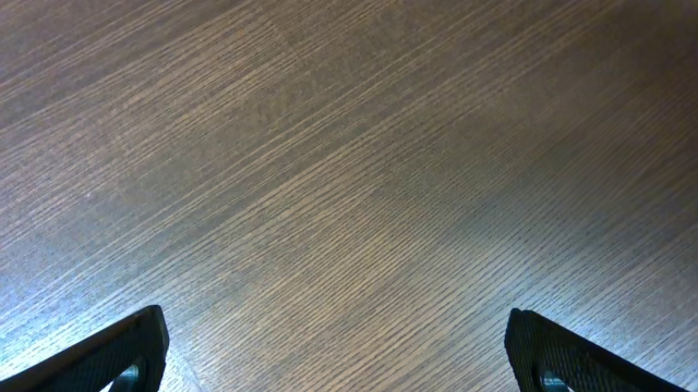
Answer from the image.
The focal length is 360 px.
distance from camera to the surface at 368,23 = 24.4cm
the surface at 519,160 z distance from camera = 23.8cm
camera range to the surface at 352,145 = 23.4cm
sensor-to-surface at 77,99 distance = 22.7cm
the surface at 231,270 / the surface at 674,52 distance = 34.5cm
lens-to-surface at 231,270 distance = 22.1cm
